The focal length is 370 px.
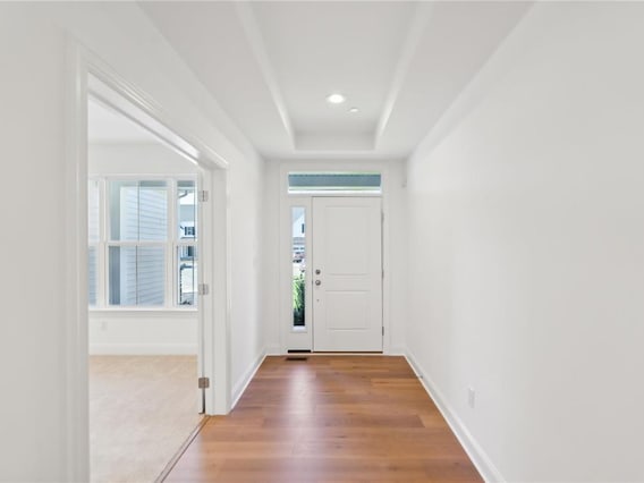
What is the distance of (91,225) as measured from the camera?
16.0 ft

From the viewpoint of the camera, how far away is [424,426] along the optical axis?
2.73m

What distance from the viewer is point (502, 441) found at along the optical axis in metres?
1.89

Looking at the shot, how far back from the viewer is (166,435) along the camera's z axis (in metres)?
2.64

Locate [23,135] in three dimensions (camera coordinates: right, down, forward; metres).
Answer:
(-0.85, -0.30, 1.09)

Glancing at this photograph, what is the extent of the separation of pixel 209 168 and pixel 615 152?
8.49 feet

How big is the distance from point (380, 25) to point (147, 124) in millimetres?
1363

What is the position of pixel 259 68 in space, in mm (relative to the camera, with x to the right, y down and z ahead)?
(-369, -1023, 2206)

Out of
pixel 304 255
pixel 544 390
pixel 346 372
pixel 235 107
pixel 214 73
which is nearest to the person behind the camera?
pixel 544 390

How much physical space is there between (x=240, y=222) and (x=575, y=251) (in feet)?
9.04

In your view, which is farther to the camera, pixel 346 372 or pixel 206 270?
pixel 346 372

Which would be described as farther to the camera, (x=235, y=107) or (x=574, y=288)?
(x=235, y=107)

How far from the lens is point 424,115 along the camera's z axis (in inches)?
116

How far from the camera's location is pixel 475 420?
227cm

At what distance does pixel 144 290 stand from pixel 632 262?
500 cm

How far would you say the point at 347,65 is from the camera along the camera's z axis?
2.54m

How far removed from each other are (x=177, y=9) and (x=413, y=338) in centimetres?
367

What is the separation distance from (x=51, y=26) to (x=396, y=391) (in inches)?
134

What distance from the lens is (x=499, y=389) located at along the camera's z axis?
6.35ft

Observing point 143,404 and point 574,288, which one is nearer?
point 574,288

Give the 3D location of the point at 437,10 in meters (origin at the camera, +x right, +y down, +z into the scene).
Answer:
(0.51, -1.01, 1.61)

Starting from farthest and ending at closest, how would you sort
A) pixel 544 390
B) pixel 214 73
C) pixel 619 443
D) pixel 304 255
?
pixel 304 255 > pixel 214 73 > pixel 544 390 > pixel 619 443

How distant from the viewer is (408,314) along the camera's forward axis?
177 inches
